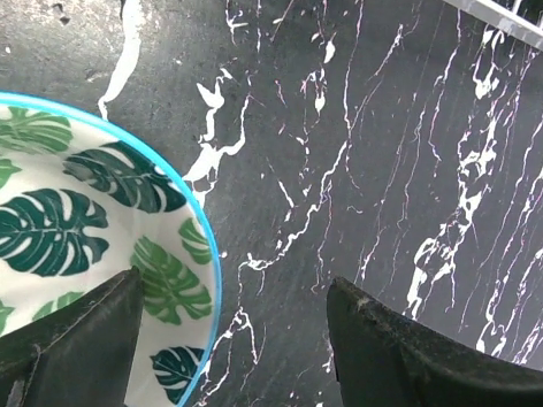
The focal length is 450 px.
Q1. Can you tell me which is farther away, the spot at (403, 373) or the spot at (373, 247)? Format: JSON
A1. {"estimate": "spot at (373, 247)"}

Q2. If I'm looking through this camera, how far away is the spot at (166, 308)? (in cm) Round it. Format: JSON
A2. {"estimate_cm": 14}

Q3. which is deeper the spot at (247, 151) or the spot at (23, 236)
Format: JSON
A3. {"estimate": "spot at (247, 151)"}

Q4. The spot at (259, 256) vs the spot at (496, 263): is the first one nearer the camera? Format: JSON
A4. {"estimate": true}

